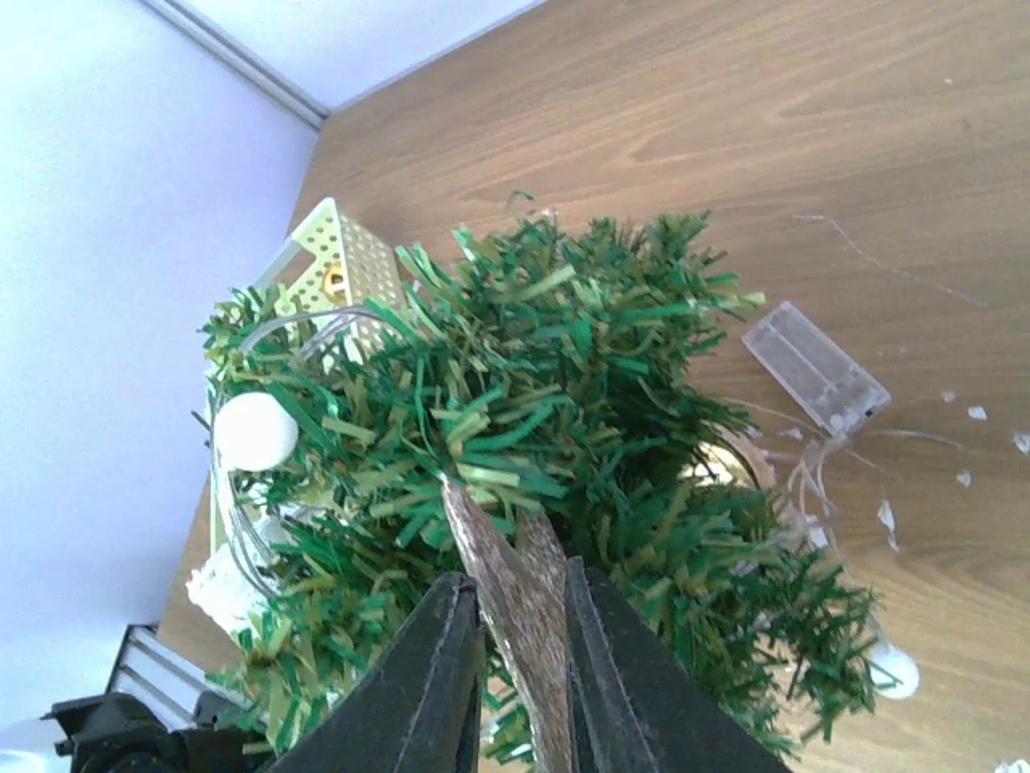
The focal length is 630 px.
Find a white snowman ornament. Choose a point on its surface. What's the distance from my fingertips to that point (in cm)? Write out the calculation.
Where the fingertips would meet: at (520, 605), depth: about 9.6 cm
White snowman ornament: at (255, 430), depth: about 12.2 cm
Ahead = object depth - fingertip depth = 12.2 - 9.6 = 2.6 cm
Right of the fingertips: about -5.1 cm
Down from the fingertips: about -2.5 cm
Distance = sqrt(ahead^2 + right^2 + down^2) = sqrt(2.6^2 + (-5.1)^2 + (-2.5)^2) = 6.2 cm
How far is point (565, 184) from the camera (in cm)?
51.8
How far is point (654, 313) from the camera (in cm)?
15.9
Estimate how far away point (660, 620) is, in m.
0.139
